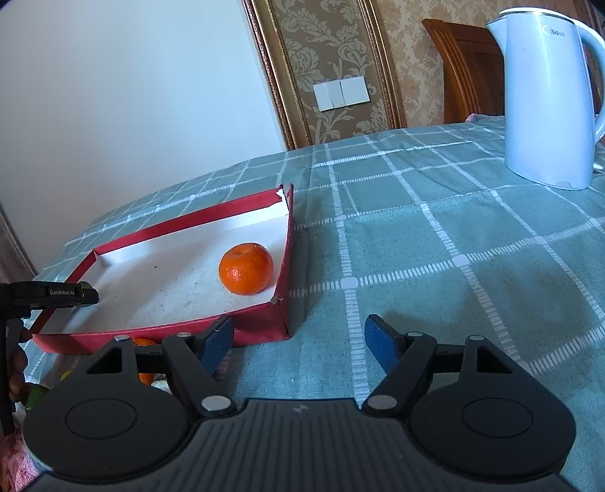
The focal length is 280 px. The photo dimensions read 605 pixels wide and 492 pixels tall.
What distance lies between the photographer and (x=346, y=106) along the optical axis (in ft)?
2.595

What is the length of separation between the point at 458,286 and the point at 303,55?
2.628ft

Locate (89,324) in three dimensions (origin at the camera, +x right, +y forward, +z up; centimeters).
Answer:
(-23.5, 24.3, -8.0)

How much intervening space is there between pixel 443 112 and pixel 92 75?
128.9cm

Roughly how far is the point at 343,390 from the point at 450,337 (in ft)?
0.228

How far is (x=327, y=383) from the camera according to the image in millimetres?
144

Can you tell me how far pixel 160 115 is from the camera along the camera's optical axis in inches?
29.47

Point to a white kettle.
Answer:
(548, 98)

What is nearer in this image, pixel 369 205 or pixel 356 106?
pixel 369 205

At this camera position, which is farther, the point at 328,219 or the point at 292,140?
the point at 292,140

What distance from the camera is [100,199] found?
2.707 ft

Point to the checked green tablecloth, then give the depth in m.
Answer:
(435, 246), 0.216 m

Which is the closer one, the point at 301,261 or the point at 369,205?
the point at 301,261

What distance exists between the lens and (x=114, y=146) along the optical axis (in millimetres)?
755

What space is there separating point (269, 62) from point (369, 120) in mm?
364

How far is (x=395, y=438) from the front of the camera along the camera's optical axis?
45 millimetres

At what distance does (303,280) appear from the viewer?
0.226 metres

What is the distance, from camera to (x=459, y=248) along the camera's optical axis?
8.05 inches

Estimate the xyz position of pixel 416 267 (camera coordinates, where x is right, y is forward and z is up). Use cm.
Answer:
(8.9, 20.3, -1.1)
